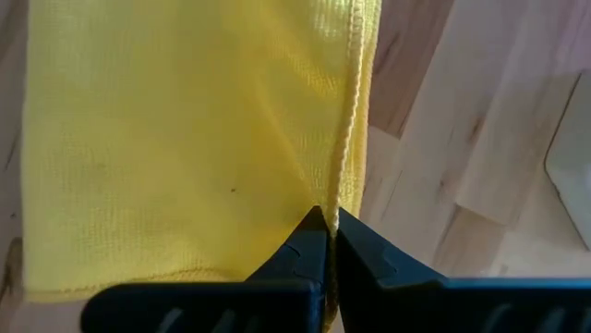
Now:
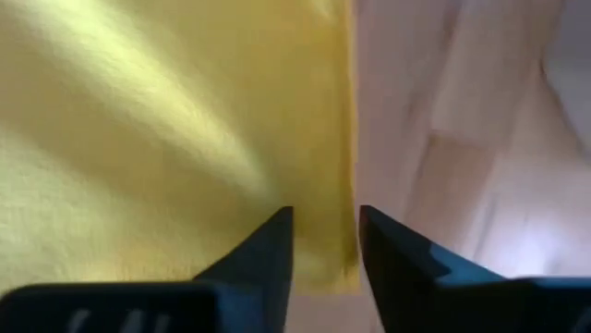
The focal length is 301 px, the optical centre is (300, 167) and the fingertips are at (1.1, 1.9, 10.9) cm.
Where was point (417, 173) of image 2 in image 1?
[443, 235]
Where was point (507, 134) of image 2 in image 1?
[514, 212]
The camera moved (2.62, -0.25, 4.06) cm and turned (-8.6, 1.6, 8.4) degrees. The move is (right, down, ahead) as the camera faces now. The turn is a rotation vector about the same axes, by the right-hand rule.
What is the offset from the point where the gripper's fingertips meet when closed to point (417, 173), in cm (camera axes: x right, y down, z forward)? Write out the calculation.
In image 1: (443, 235)
Lens distortion: small, but the parallax is too slight for a reliable depth
Depth by eye ≈ 12.9 cm
Right of the camera = (x − centre x) × depth ÷ focal length = (417 − 300) × 12.9 ÷ 301 = 5.0 cm
Down from the camera = (y − centre y) × depth ÷ focal length = (173 − 167) × 12.9 ÷ 301 = 0.3 cm
Offset = (right, down, depth) − fingertips = (5.0, 0.3, 12.9) − (1.1, 1.9, 10.9) = (3.9, -1.6, 2.0) cm
Between the fingers? no
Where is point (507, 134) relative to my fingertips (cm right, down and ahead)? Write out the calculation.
In image 1: (514, 212)
Lens distortion: small
With the camera's turn undone = (514, 212) rotated by (8.6, -1.6, -8.4) degrees = (502, 136)
Parallax in x = 502 − 507 = -5 px, too small to triangulate
Depth by eye ≈ 13.8 cm
Right of the camera = (x − centre x) × depth ÷ focal length = (507 − 300) × 13.8 ÷ 301 = 9.5 cm
Down from the camera = (y − centre y) × depth ÷ focal length = (134 − 167) × 13.8 ÷ 301 = -1.5 cm
Offset = (right, down, depth) − fingertips = (9.5, -1.5, 13.8) − (1.1, 1.9, 10.9) = (8.4, -3.4, 2.9) cm
Between the fingers? no
